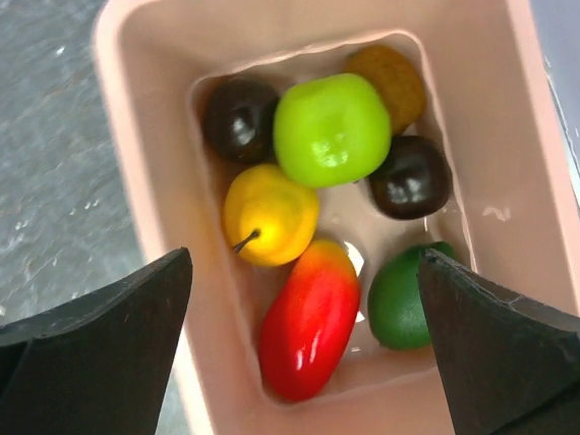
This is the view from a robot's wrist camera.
How broad is the food at x=309, y=320? Tell me briefly.
The span of the food at x=309, y=320 from edge to edge is 5.9 cm.

I'd like the real length of the food at x=309, y=320, please. Tell me briefly.
The longest measurement of the food at x=309, y=320 is around 10.9 cm.

